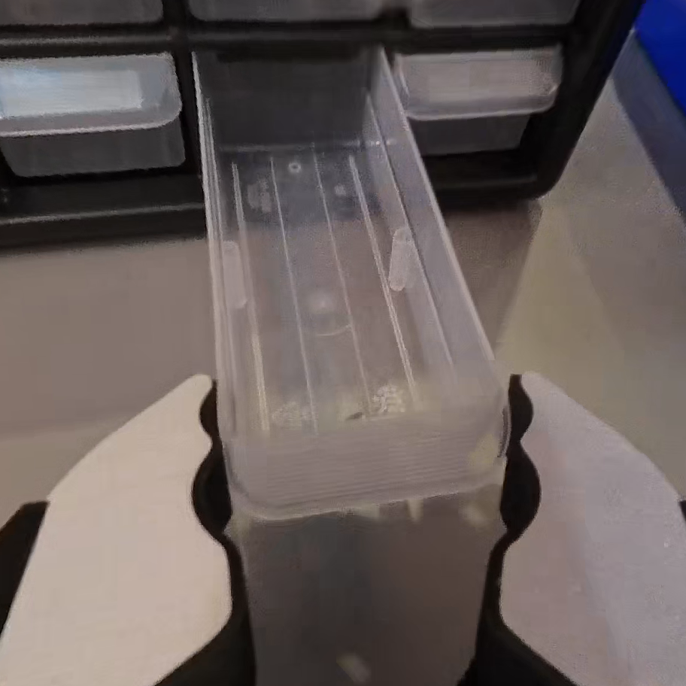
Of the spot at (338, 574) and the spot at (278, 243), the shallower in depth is the spot at (338, 574).
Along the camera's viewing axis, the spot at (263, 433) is 15.9 cm out.
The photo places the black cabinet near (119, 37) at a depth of 17.6 cm.
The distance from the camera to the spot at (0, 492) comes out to 16.8 cm.
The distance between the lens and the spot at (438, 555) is 16.5 cm.
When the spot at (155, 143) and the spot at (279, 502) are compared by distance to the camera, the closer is the spot at (279, 502).
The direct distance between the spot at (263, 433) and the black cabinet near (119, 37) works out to 11.1 cm.
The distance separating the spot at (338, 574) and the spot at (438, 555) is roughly 2.9 cm.
